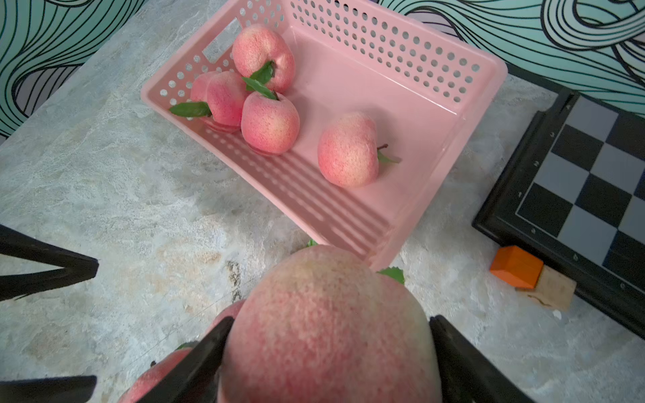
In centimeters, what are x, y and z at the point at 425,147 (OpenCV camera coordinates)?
(13.1, -6.4, 30.0)

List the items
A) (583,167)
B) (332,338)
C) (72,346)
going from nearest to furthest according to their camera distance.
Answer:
(332,338) → (583,167) → (72,346)

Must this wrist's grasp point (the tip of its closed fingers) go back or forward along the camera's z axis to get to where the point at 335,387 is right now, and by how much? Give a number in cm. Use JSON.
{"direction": "back", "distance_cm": 3.4}

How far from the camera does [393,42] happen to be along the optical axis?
292mm

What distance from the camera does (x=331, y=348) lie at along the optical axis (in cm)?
6.4

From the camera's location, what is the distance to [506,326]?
0.239 metres

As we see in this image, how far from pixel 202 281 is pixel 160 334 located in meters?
0.073

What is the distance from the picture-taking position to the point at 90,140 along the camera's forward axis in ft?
1.223

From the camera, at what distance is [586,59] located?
0.297 m

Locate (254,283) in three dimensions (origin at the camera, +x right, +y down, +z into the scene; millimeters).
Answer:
(-89, 97, 279)

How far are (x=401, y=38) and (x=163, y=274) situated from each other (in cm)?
41.2

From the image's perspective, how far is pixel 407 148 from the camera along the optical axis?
302mm

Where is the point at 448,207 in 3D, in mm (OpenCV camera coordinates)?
(150, 8, 278)

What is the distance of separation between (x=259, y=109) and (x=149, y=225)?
0.221m

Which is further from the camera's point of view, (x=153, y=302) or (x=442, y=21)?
(x=442, y=21)

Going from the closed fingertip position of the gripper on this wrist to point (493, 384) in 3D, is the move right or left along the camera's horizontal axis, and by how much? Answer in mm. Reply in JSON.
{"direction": "right", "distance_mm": 45}

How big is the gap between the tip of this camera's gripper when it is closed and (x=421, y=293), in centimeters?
19.8

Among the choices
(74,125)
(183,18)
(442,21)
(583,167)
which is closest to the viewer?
(583,167)

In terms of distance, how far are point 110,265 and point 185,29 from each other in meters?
0.402

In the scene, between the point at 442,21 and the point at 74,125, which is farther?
the point at 74,125

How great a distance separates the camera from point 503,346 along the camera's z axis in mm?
235

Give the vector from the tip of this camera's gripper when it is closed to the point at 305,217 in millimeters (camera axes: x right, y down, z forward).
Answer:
(-27, -30, 187)

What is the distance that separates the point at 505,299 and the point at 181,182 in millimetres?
434

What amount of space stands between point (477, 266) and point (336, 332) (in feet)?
0.841

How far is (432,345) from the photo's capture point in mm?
79

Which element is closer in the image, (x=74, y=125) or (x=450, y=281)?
(x=450, y=281)

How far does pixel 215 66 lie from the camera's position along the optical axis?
0.315m
